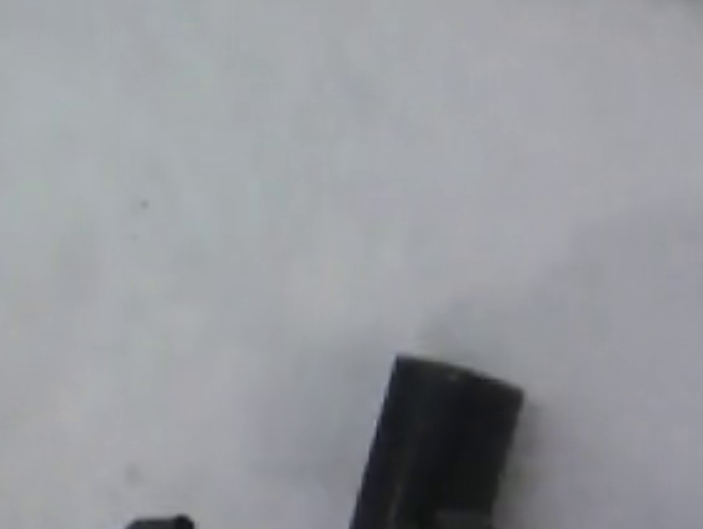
Operator: Which is farther from the spot the photo was taken from, the point at 422,447 or the point at 676,76?
Robot: the point at 676,76
Operator: the camera and the point at 539,465 more than 4 inches apart?
Robot: yes
Operator: Tell me how far into the scene the point at 415,245 sits, measured from the camera. A rough figure will do.
Robot: 7 inches
Operator: Range to the point at 282,195? A rough figure will do.
Robot: 7 inches
Operator: In this image, is the point at 631,417 over 10 inches away from the camera?
Robot: no
Operator: Estimate the camera's range to the point at 415,235. A rough figure will do.
Robot: 7 inches
